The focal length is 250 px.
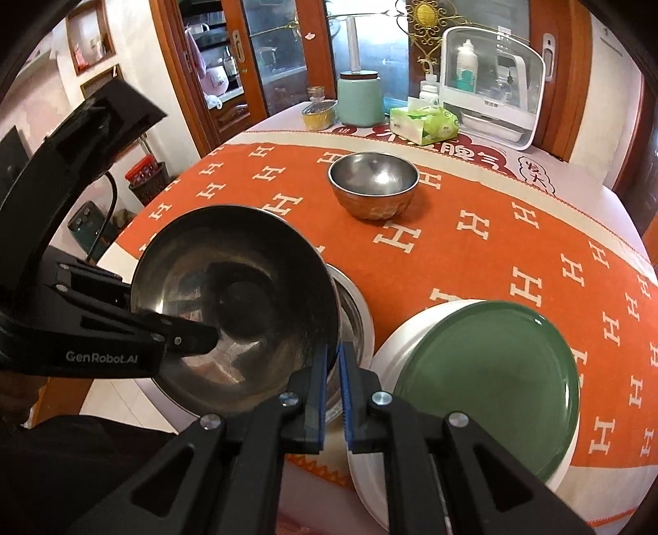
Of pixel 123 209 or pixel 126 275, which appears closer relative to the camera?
pixel 126 275

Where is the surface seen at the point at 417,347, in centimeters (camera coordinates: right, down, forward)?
(6.6, 4.7, 17.7)

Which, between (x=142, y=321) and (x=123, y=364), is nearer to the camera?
(x=123, y=364)

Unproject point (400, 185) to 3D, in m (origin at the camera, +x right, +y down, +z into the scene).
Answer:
(0.092, -0.128, 0.302)

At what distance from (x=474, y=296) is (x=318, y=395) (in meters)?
0.226

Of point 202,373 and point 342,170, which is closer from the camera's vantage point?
point 202,373

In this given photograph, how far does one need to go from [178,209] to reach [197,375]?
391 mm

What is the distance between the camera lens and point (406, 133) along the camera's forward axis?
17.94 inches

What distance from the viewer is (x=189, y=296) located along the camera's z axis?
0.152m

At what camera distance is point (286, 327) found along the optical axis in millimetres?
158

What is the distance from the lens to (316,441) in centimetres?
6.4

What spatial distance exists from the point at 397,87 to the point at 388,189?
60.0 centimetres

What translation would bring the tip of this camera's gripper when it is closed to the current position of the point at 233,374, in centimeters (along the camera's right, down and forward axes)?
(-6.6, 2.4, 2.3)

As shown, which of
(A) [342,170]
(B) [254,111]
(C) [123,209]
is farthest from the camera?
(C) [123,209]

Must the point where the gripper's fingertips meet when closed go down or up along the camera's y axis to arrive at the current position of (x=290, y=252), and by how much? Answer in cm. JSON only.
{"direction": "up", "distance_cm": 5.5}

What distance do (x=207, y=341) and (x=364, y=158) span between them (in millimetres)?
301

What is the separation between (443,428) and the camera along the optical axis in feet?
0.211

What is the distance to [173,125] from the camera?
106.8 cm

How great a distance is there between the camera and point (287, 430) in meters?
0.067

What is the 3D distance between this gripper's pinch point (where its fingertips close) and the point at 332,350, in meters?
0.006

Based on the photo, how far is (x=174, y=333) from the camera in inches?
4.78

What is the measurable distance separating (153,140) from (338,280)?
5.837 feet

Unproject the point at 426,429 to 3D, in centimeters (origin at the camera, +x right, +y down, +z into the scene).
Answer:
(3.1, 4.6, 6.6)

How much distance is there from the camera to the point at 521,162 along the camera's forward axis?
40.9 cm

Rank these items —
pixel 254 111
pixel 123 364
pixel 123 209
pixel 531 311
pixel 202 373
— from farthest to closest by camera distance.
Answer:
pixel 123 209, pixel 254 111, pixel 531 311, pixel 202 373, pixel 123 364

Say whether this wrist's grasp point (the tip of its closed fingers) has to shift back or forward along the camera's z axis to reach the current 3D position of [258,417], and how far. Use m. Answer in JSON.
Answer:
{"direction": "back", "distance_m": 0.063}

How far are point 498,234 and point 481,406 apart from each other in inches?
9.50
